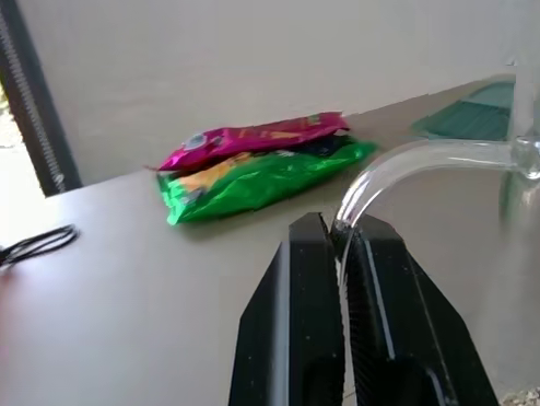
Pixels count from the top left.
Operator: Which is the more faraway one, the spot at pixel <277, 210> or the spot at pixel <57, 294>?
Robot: the spot at pixel <277, 210>
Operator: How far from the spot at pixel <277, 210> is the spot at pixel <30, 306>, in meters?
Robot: 0.188 meters
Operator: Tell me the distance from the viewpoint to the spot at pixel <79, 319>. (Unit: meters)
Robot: 0.268 meters
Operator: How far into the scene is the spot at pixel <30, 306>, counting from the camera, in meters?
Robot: 0.286 meters
